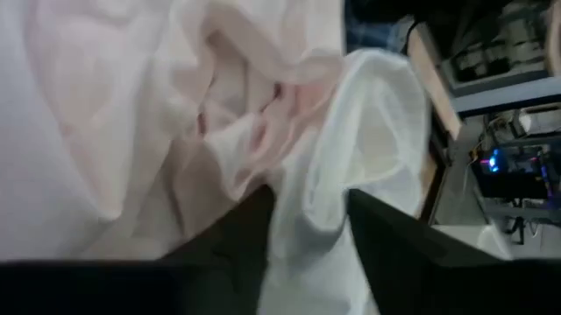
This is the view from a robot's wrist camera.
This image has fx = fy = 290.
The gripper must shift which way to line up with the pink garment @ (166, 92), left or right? left
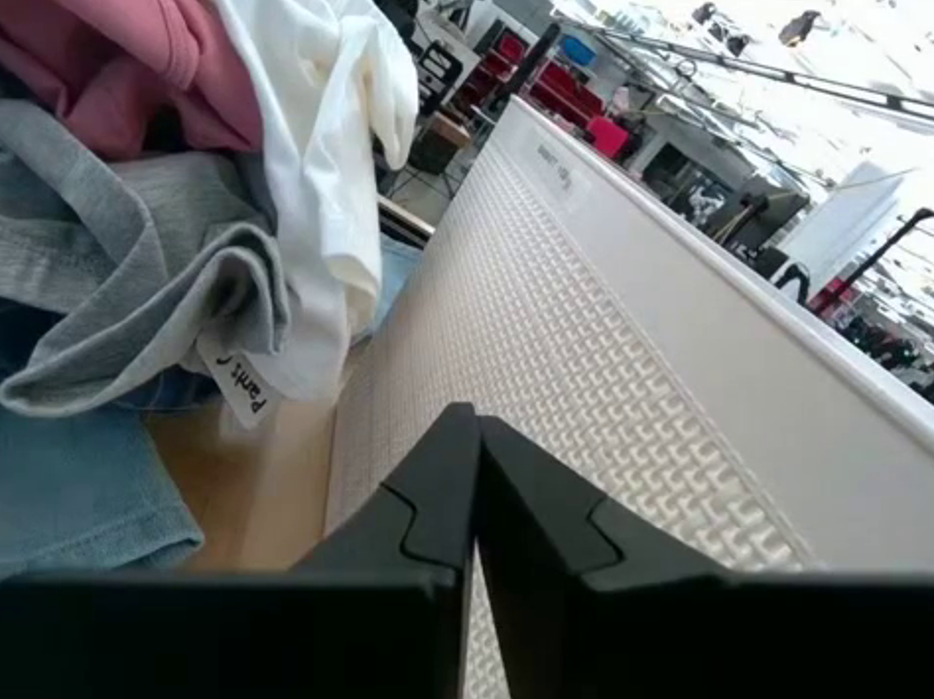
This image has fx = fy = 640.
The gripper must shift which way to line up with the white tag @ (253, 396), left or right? left
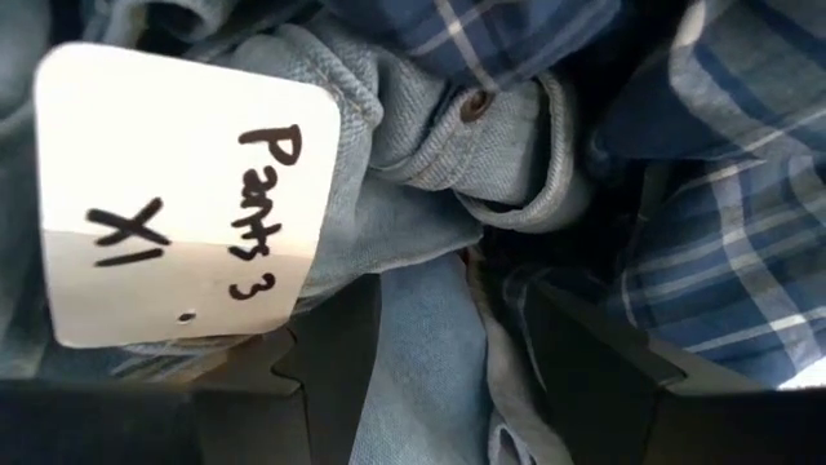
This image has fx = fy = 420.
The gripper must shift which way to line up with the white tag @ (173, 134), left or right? left
